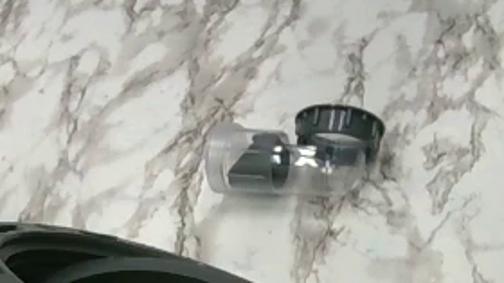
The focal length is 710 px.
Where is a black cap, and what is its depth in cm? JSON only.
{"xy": [341, 127], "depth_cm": 51.8}
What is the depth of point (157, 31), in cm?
74.4
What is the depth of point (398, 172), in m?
0.55
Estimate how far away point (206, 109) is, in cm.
65.7
